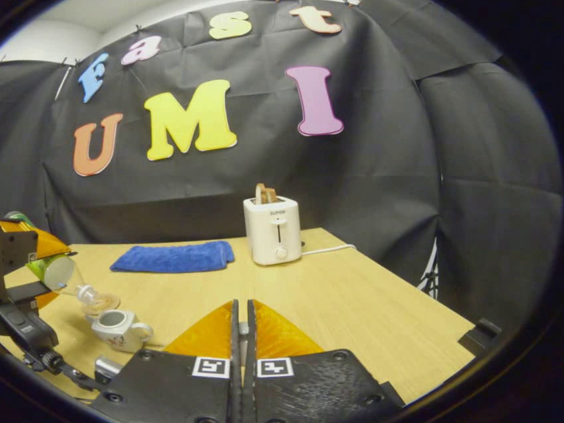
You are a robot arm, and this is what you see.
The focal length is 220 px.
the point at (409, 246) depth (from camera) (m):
0.739
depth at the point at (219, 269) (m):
0.517
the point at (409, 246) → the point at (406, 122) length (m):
0.520
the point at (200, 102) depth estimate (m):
0.690
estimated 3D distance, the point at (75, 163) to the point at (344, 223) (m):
1.278
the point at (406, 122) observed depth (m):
0.646
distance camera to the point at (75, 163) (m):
0.688
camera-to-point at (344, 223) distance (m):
0.778
